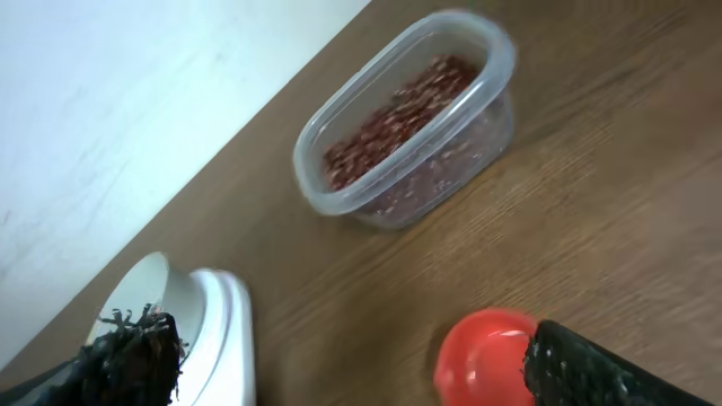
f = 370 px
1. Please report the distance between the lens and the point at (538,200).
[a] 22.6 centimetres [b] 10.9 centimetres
a
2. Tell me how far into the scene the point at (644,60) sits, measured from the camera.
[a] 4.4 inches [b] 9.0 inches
b
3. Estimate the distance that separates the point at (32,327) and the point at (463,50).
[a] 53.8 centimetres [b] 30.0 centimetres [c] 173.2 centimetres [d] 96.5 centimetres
d
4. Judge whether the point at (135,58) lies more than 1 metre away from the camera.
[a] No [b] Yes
a
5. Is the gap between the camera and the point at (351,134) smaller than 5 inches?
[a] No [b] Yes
a
